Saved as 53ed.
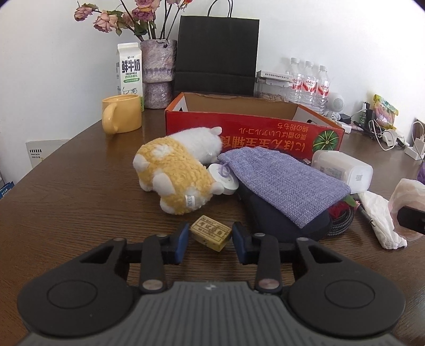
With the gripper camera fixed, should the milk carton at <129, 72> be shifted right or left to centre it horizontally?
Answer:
right
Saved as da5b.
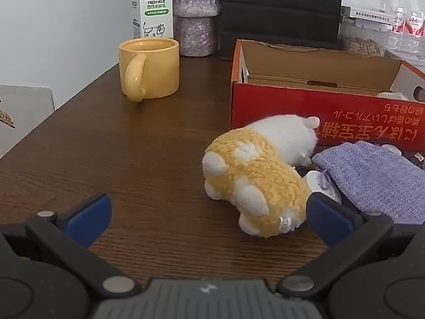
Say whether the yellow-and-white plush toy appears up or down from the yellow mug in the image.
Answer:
down
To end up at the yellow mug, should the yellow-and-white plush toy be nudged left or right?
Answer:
left
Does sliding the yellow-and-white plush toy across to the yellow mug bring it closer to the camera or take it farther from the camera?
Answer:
farther
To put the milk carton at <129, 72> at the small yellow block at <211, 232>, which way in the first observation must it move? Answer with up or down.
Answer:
down
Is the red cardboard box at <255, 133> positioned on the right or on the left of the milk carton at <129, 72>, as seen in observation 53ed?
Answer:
right
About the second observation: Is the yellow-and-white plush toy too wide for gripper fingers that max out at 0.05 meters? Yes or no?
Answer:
yes
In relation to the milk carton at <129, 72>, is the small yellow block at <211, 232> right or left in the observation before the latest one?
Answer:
right
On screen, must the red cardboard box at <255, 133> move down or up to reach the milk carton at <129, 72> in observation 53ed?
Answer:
up
